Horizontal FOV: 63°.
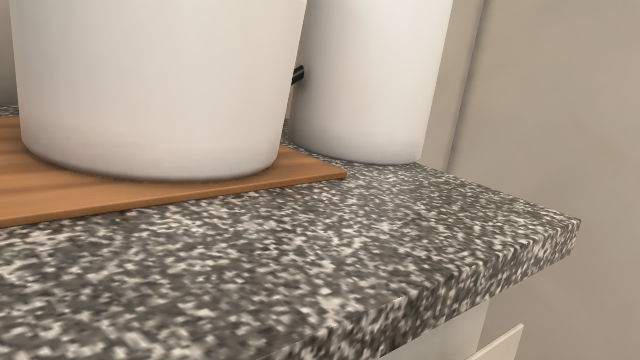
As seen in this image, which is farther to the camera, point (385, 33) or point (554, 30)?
point (554, 30)

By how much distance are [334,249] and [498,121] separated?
131.9cm

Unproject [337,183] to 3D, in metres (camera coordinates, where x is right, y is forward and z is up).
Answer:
(0.018, 0.531, -0.004)

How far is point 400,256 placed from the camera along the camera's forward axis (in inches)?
14.91

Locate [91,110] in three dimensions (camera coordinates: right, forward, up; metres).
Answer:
(-0.174, 0.400, 0.053)

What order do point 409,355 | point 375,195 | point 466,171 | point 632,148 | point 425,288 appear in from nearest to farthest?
point 425,288 → point 409,355 → point 375,195 → point 632,148 → point 466,171

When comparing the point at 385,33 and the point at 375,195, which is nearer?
the point at 375,195

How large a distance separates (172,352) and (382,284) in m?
0.143

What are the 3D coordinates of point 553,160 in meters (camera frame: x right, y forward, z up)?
(0.649, 1.464, 0.054)

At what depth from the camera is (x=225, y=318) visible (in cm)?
27.1

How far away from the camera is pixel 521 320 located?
1578 mm

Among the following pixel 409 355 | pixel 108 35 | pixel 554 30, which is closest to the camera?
pixel 108 35

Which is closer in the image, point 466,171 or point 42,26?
point 42,26

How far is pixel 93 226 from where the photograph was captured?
352mm

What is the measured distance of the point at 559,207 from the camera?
1465mm

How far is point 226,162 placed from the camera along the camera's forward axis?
44.6 cm

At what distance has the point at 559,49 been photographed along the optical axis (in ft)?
4.666

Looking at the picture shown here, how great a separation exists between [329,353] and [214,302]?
68 mm

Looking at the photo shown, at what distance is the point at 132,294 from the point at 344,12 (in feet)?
1.338

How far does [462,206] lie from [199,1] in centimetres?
30.7

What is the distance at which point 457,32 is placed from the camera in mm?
1512

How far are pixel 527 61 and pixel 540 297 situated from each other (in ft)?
2.230

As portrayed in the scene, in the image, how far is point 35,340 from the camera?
0.232m
